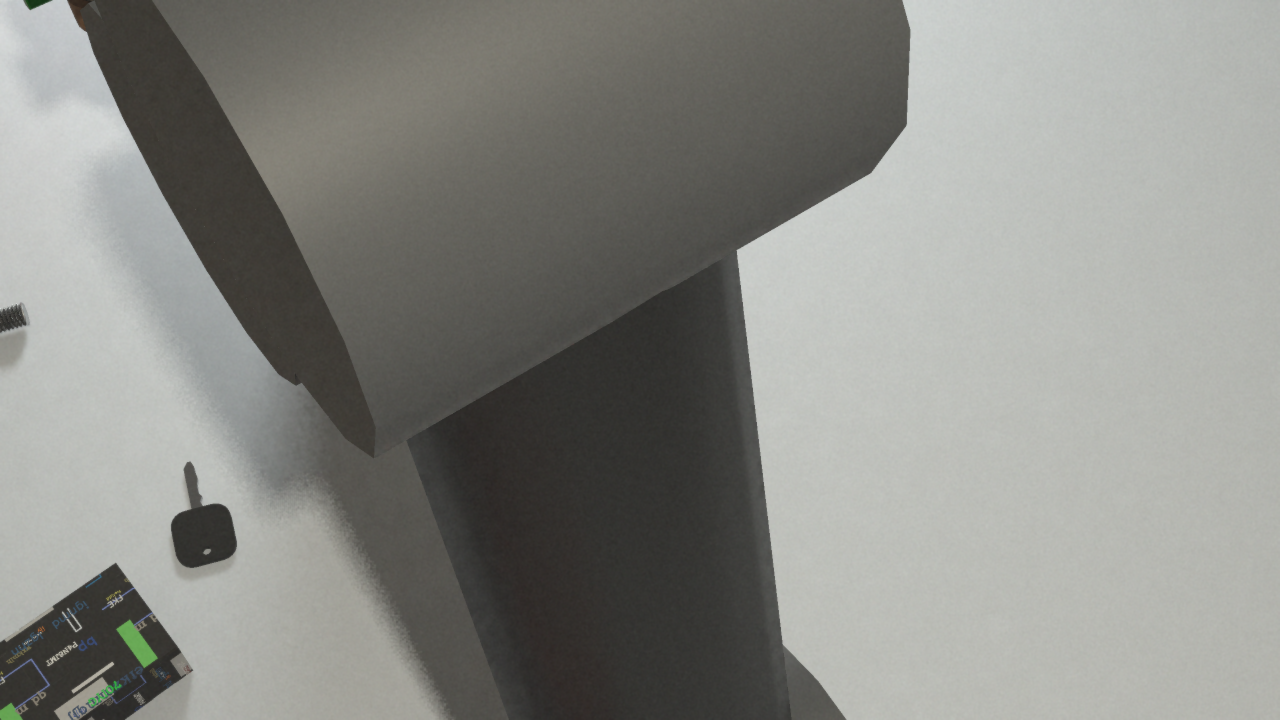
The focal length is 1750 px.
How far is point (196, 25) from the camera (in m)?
0.275
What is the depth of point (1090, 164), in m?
0.913
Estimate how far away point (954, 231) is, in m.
0.892
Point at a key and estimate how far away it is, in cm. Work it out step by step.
Position in the image: (202, 528)
Edges: (173, 518), (226, 507)
Span in the image = sqrt((226 - 173)^2 + (518 - 507)^2) = 54 px
True span ≈ 2.4 cm
Distance = focal length * true span / span in the image = 1750 * 2.4 / 54 = 77.8 cm
